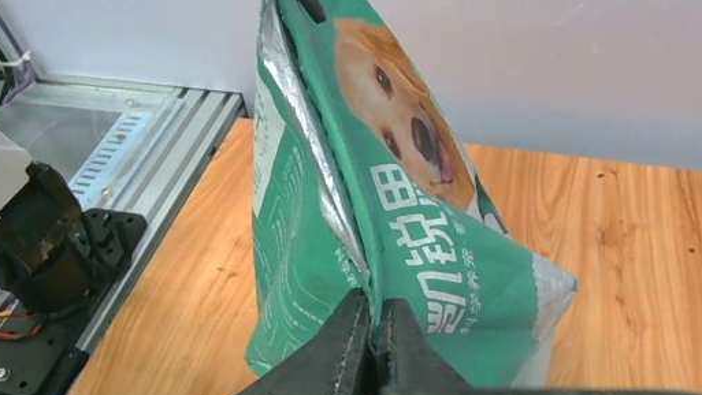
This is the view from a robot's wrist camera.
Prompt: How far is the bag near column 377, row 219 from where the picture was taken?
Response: 16.9 cm

